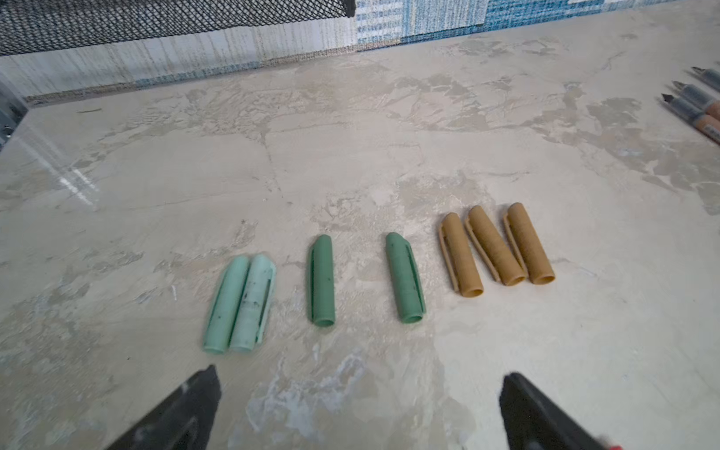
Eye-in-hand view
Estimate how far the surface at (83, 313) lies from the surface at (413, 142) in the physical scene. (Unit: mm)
around 279 millimetres
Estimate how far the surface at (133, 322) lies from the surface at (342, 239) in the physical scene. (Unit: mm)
around 144 millimetres
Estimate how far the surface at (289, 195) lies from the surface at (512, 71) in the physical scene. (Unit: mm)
around 300 millimetres
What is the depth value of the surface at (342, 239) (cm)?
around 22.1 centimetres
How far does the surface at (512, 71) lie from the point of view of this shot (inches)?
around 13.7 inches
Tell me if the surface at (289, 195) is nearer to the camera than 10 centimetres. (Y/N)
N
